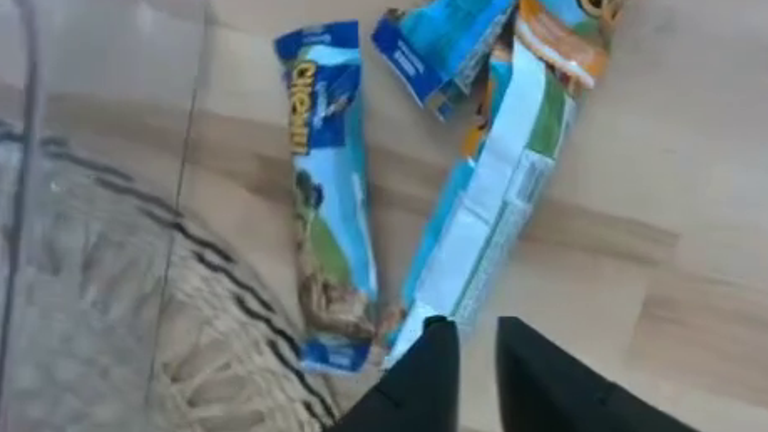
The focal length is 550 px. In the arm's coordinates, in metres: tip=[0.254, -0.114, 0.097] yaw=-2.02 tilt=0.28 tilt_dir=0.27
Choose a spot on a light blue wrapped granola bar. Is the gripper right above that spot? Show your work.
Light blue wrapped granola bar: pixel (327, 190)
Where the gripper would land: (513, 261)
Error right in the image: about -0.064 m
Error up in the image: about 0.028 m
Image right, in the arm's axes = (cos(yaw), sin(yaw)) = (cos(-2.02), sin(-2.02)) = (-0.434, -0.901)
Image up, in the arm's axes = (-sin(yaw), cos(yaw)) = (0.901, -0.434)
Move = error right * image right + error up * image up = -0.064 * (-0.434, -0.901) + 0.028 * (0.901, -0.434) = (0.053, 0.046) m
Goal = tip + move = (0.254, -0.114) + (0.053, 0.046) = (0.307, -0.068) m
Distance to move = sqrt(0.053^2 + 0.046^2) = 0.070 m
Lined up (within 0.02 m)? 0.070 >= 0.02, so no
